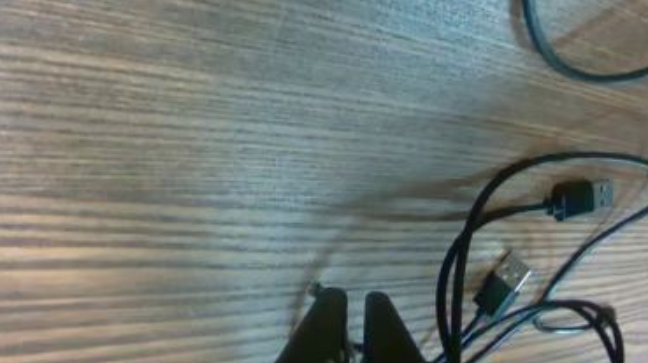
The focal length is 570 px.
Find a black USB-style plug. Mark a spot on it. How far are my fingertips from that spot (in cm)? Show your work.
Where the fingertips would meet: at (355, 319), depth ≈ 9.5 cm
Black USB-style plug: at (506, 279), depth ≈ 25.6 cm
Forward = object depth - fingertip depth = 25.6 - 9.5 = 16.1 cm
Right of the fingertips ≈ 6.6 cm
Down from the fingertips ≈ 3.9 cm
Distance = √(forward² + right² + down²) = √(16.1² + 6.6² + 3.9²) = 17.8 cm
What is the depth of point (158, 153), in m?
0.14
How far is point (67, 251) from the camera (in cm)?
14.2
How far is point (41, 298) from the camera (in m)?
0.15
